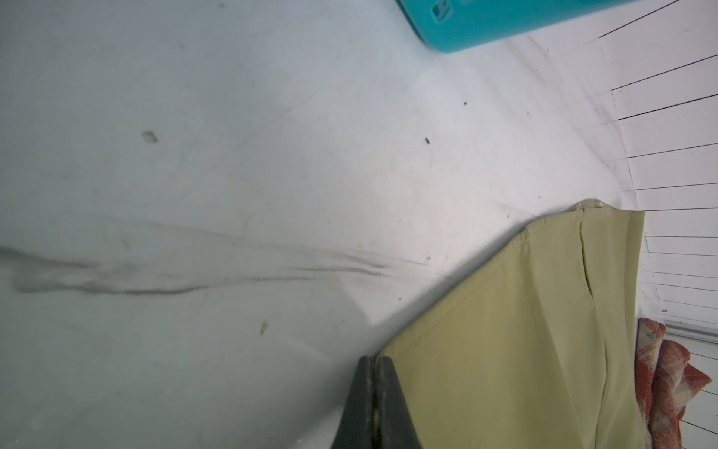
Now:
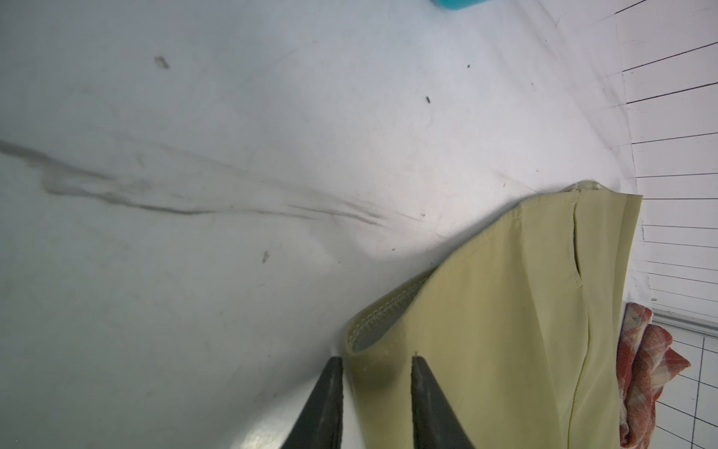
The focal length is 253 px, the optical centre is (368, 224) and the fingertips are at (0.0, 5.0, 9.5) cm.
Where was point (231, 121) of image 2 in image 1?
[224, 187]
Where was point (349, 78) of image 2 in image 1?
[347, 129]
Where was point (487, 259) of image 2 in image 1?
[499, 286]
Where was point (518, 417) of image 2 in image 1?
out of view
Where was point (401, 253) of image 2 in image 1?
[407, 301]
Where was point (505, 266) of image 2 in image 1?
[518, 293]
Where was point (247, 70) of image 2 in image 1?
[241, 133]
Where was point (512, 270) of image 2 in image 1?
[525, 296]
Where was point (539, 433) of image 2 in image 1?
out of view
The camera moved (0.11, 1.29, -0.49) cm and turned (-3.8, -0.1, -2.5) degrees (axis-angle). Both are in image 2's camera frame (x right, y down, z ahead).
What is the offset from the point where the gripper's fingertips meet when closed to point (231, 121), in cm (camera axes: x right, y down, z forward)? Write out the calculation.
Same point in image 1: (224, 187)
Lens distortion: small
Without the rotation = (224, 187) rotated by (3.8, 0.1, 2.5) degrees = (225, 163)
Parallax in y = 163 − 121 = 42 px
Pixels from centre = 163 − 224 = -61 px
Depth = (focal length × move down − pixels from centre × move ahead) / parallax = (253 × 1.29 − (-61) × (-0.49)) / 42 = (326.37 − 29.89) / 42 = 296.48 / 42 = 7.1 cm
Right of the camera ≈ -3.8 cm
Down from the camera ≈ -2.7 cm
Offset = (right, down, depth) − fingertips = (-3.8, -2.7, 7.1) − (0.0, 5.0, 9.5) = (-3.8, -7.7, -2.4) cm
Between the fingers? no
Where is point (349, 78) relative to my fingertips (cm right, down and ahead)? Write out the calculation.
Same point in image 1: (347, 129)
Lens distortion: small, but non-square pixels can throw off triangulation
Depth ≈ 9.8 cm
Right of the camera ≈ -0.7 cm
Down from the camera ≈ -5.3 cm
Offset = (right, down, depth) − fingertips = (-0.7, -5.3, 9.8) − (0.0, 5.0, 9.5) = (-0.7, -10.3, 0.3) cm
Between the fingers? no
